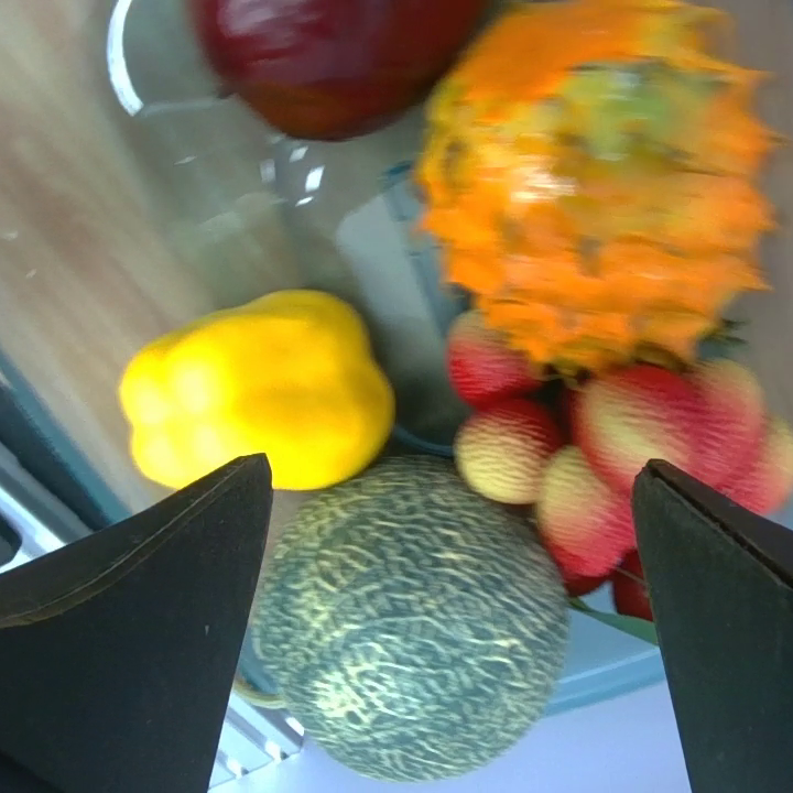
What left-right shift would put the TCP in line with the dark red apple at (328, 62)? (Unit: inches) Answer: left 1.2 in
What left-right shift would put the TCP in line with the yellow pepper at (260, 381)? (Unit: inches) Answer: left 2.3 in
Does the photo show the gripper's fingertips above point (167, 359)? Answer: no
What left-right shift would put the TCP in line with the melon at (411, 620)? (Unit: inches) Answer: left 0.4 in
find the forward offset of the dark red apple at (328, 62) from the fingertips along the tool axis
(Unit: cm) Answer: about 10.0 cm
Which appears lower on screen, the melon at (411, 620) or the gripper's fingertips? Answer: the melon at (411, 620)
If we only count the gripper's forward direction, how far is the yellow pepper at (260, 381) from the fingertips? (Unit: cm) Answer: about 6.2 cm
